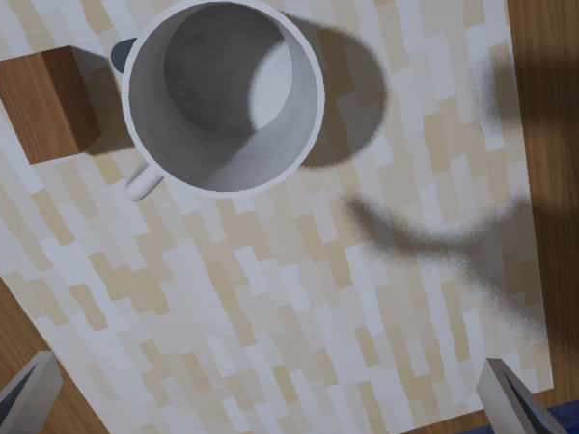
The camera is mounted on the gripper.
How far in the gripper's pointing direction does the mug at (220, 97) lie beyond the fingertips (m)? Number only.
0.218
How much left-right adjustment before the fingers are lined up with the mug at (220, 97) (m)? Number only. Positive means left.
0.034
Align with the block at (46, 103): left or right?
left
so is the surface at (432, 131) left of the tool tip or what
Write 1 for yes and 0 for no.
0
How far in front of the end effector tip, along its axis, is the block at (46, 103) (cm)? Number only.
17.0
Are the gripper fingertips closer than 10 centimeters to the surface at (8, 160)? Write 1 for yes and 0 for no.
0
